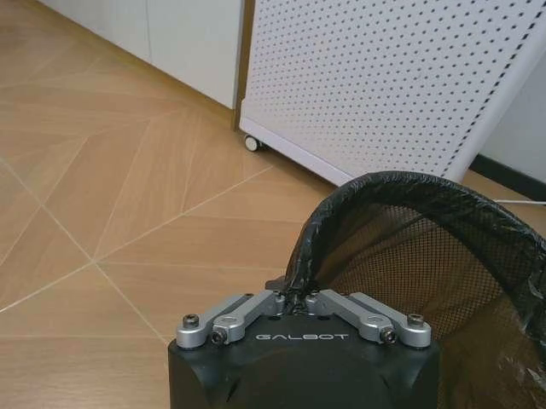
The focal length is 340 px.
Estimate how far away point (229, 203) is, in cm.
79.8
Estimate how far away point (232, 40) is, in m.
0.87
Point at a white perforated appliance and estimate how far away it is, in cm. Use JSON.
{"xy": [374, 85], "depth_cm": 65.3}
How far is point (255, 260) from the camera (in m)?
0.68
